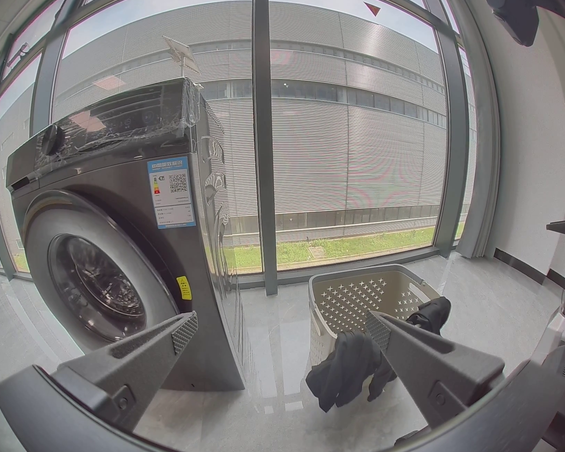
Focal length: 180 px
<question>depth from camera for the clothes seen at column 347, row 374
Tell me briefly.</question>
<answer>Around 30.6 cm.</answer>
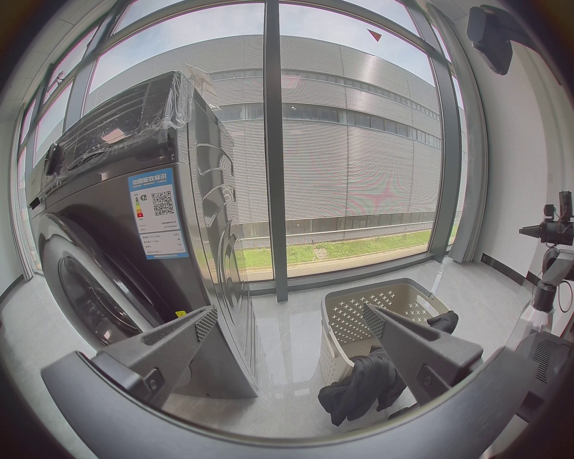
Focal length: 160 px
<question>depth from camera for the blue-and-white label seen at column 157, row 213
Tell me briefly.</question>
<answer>Around 15.2 cm.</answer>
